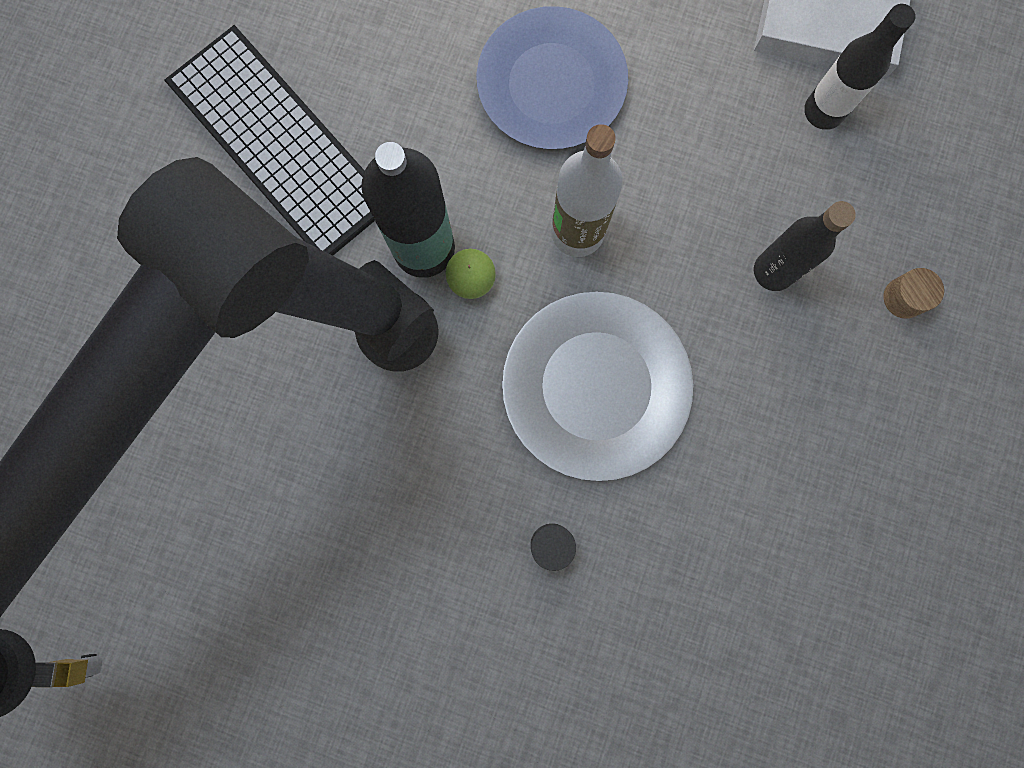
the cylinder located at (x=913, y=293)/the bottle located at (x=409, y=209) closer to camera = The bottle
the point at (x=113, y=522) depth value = 107.4 cm
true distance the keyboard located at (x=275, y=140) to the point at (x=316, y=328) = 27.7 cm
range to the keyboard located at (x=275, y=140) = 113.1 cm
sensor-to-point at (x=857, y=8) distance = 112.6 cm
